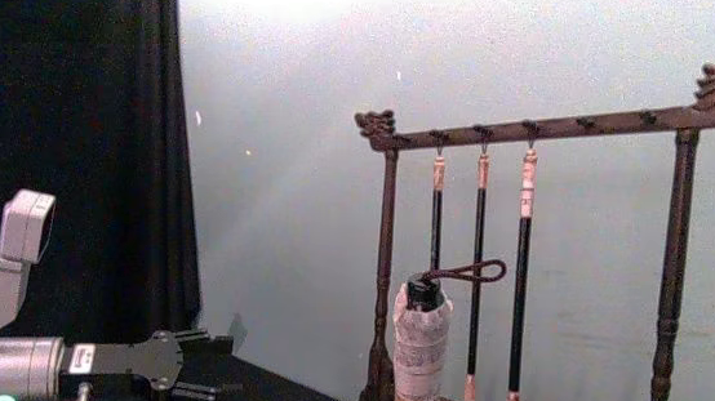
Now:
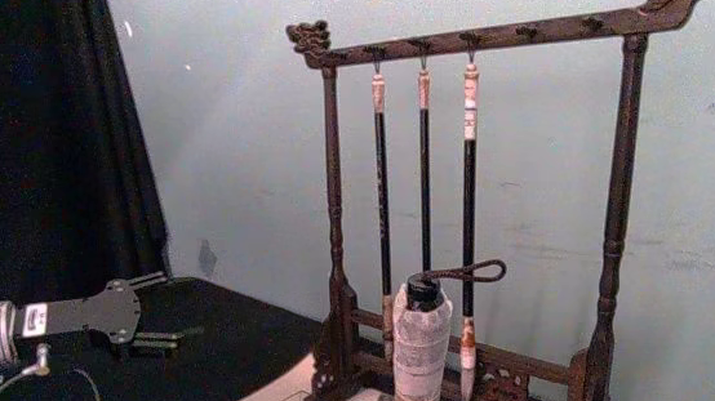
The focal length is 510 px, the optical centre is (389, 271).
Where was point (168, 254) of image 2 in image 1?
[198, 328]
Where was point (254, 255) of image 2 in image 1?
[286, 333]
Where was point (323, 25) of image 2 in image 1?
[390, 114]
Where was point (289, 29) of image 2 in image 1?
[357, 116]
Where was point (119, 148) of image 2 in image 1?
[170, 222]
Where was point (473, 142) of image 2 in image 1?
[528, 220]
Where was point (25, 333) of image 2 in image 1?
[71, 369]
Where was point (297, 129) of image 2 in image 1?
[345, 213]
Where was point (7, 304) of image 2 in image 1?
[59, 340]
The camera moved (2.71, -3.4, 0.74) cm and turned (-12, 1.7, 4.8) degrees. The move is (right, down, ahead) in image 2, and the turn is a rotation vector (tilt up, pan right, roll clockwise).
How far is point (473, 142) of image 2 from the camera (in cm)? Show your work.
In image 1: (528, 220)
Lens distortion: small
Without the rotation = (528, 220) rotated by (12, -1.7, -4.8) degrees = (508, 98)
Shift in y = 98 - 142 = -44 px
Pixels from centre = 98 - 271 = -173 px
Depth = (focal length * move down - pixels from centre * move ahead) / shift = (510 * (-3.4) - (-173) * 0.74) / (-44) = (-1734 - (-128.02)) / (-44) = -1605.98 / (-44) = 36.5 cm
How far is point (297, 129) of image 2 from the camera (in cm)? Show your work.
In image 1: (345, 213)
Lens distortion: small
Without the rotation = (345, 213) rotated by (12, -1.7, -4.8) degrees = (318, 105)
Shift in y = 105 - 129 = -24 px
Pixels from centre = 105 - 271 = -166 px
Depth = (focal length * move down - pixels from centre * move ahead) / shift = (510 * (-3.4) - (-166) * 0.74) / (-24) = (-1734 - (-122.84)) / (-24) = -1611.16 / (-24) = 67.1 cm
